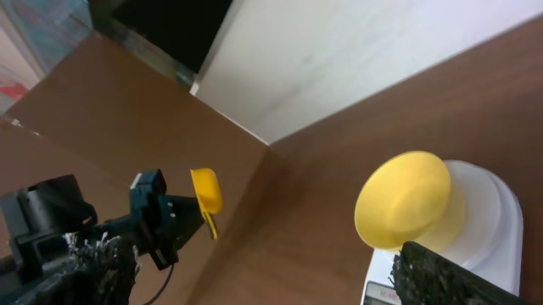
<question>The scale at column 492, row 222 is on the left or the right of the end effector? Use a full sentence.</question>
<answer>In the photo, the scale at column 492, row 222 is found to the right of the gripper.</answer>
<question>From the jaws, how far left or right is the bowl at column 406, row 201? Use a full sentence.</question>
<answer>The lateral shift required before the jaws line up with the bowl at column 406, row 201 is 17.0 cm right.</answer>
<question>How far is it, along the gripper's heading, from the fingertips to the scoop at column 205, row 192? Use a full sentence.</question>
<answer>The along-axis distance from the fingertips to the scoop at column 205, row 192 works out to 22.0 cm.</answer>
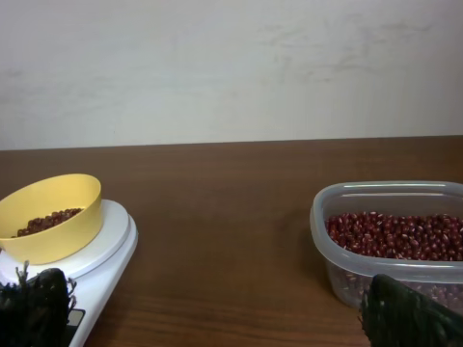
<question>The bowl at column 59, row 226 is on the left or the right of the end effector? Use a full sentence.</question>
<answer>In the photo, the bowl at column 59, row 226 is found to the left of the gripper.</answer>
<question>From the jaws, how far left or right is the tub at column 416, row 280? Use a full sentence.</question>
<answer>The lateral shift required before the jaws line up with the tub at column 416, row 280 is 13.7 cm right.</answer>
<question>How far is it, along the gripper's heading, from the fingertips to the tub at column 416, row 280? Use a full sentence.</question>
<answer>The along-axis distance from the fingertips to the tub at column 416, row 280 works out to 9.6 cm.</answer>
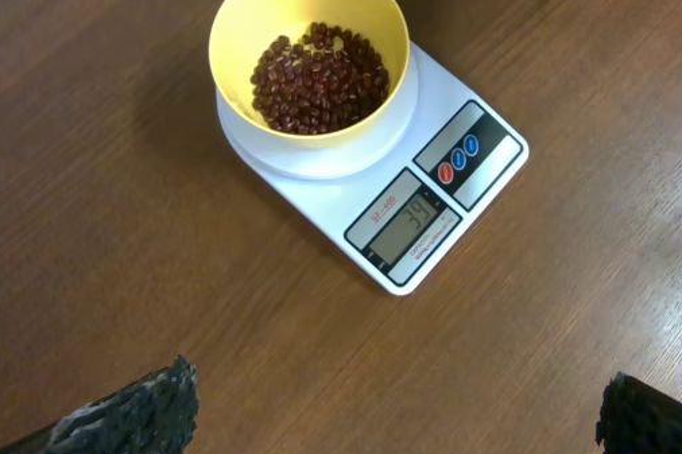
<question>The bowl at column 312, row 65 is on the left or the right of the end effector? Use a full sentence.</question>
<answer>In the photo, the bowl at column 312, row 65 is found to the left of the gripper.</answer>
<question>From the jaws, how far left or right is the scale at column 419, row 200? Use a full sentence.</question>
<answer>The lateral shift required before the jaws line up with the scale at column 419, row 200 is 1.0 cm right.</answer>
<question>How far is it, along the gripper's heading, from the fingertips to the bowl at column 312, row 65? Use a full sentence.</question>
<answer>The along-axis distance from the fingertips to the bowl at column 312, row 65 works out to 25.1 cm.</answer>
